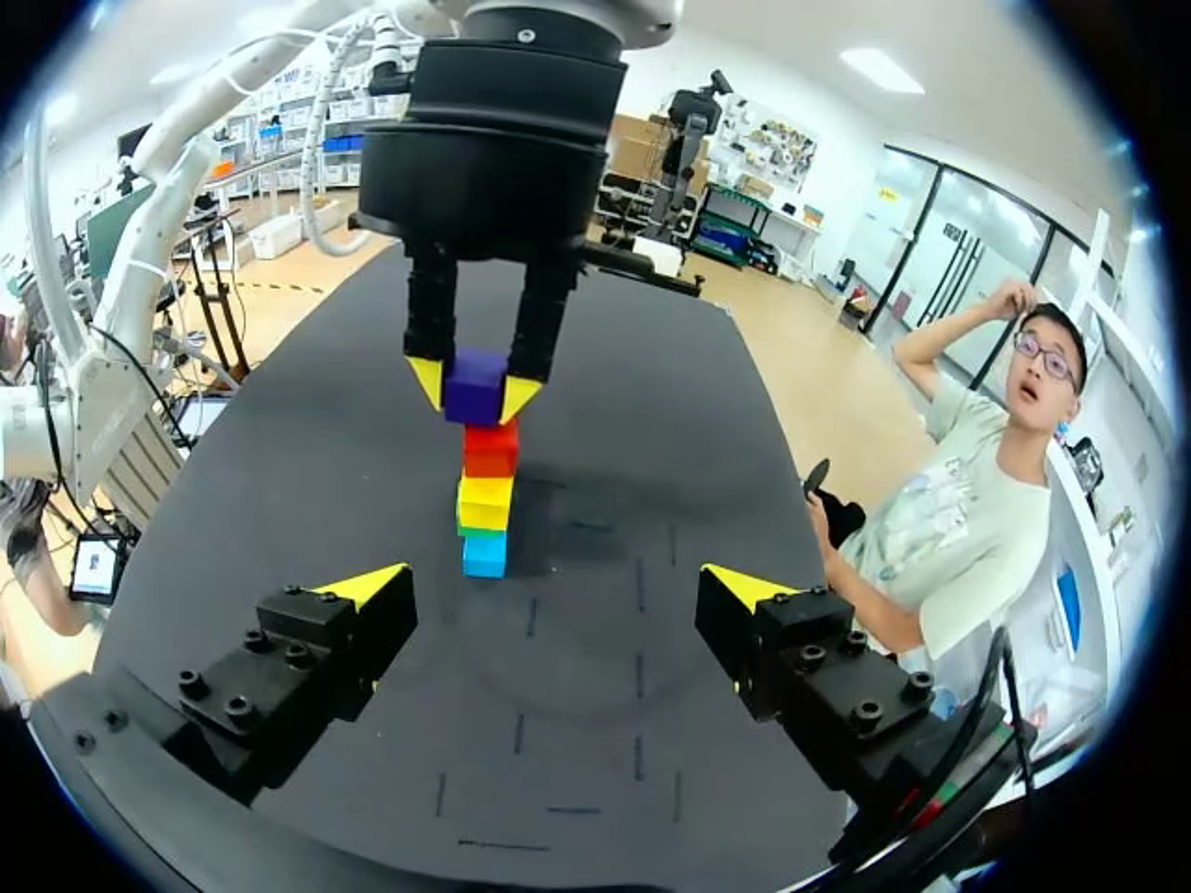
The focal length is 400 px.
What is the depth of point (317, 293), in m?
1.759
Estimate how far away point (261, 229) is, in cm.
189.5
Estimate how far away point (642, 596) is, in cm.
29.0
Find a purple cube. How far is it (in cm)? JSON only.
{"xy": [473, 395], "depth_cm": 20.6}
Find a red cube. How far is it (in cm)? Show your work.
Pixel: (490, 447)
Endpoints: (464, 448), (518, 448)
Apparent span = 518 - 464 = 54 px
Physical span ≈ 3.1 cm
Distance from the camera = focal length * physical span / apparent span = 400 * 3.1 / 54 = 23.0 cm
